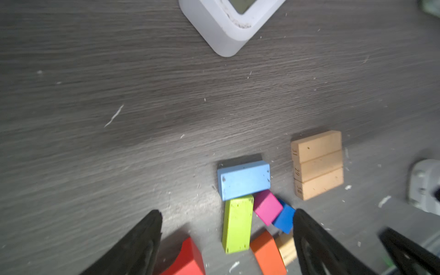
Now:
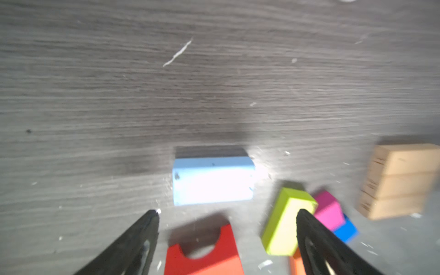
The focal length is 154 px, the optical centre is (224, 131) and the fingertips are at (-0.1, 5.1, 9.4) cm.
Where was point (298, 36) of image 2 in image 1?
[202, 83]
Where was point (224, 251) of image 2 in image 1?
[183, 259]
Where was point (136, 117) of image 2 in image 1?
[89, 168]
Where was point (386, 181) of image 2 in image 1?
[304, 167]
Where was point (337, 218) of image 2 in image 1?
[277, 207]
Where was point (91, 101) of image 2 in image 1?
[50, 165]
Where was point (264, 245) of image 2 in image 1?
[224, 247]
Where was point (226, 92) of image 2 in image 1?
[158, 132]
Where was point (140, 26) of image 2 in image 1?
[82, 104]
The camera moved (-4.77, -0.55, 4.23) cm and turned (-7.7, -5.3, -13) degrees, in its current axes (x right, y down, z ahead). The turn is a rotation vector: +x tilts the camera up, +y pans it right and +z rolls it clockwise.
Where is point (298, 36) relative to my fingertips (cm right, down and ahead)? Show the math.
Match in image 1: (202, 83)
Lens distortion: small
With the camera's turn undone = (202, 83) rotated by (7.7, 5.3, 13) degrees = (230, 57)
Parallax in x = 230 - 298 = -68 px
Pixels from centre = 230 - 224 = 6 px
Depth = (focal length × move right - pixels from centre × move ahead) / parallax = (154 × (-4.77) - 6 × 4.23) / (-68) = (-734.58 - 25.38) / (-68) = -759.96 / (-68) = 11.2 cm
Right of the camera ≈ 5.3 cm
Down from the camera ≈ -6.5 cm
Offset = (right, down, depth) - fingertips = (5.3, -6.5, 11.2) - (-0.1, 5.1, 9.4) = (5.4, -11.6, 1.8) cm
Between the fingers? no
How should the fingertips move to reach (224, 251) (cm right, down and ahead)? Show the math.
Match in image 1: (183, 259)
Lens distortion: small
With the camera's turn undone = (183, 259) rotated by (7.7, 5.3, 13) degrees = (178, 216)
Parallax in x = 178 - 224 = -46 px
Pixels from centre = 178 - 224 = -46 px
Depth = (focal length × move right - pixels from centre × move ahead) / parallax = (154 × (-4.77) - (-46) × 4.23) / (-46) = (-734.58 - (-194.58)) / (-46) = -540 / (-46) = 11.7 cm
Right of the camera ≈ 0.0 cm
Down from the camera ≈ 8.6 cm
Offset = (right, down, depth) - fingertips = (0.0, 8.6, 11.7) - (-0.1, 5.1, 9.4) = (0.1, 3.5, 2.3) cm
Between the fingers? no
